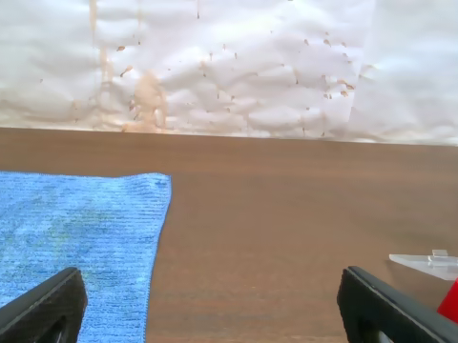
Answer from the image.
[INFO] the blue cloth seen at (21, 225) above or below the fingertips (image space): above
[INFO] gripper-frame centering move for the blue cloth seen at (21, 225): left: 23.2 cm, down: 14.6 cm
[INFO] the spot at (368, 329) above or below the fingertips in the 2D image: below
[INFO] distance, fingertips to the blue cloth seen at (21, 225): 34.8 cm
